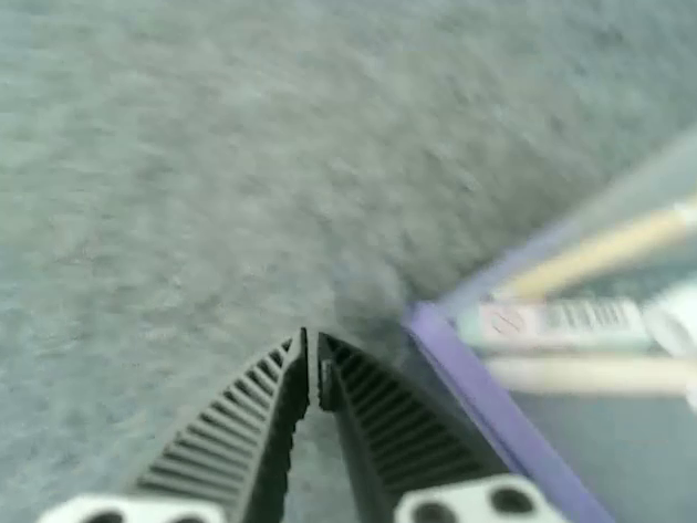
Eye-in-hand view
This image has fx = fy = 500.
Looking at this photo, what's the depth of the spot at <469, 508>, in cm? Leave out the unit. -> 7.1
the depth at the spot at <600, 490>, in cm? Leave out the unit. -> 15.5
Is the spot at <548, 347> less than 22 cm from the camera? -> yes
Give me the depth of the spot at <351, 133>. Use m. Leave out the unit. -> 0.212
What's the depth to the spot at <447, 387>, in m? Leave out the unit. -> 0.167
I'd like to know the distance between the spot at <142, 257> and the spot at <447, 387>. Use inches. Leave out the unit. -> 4.9
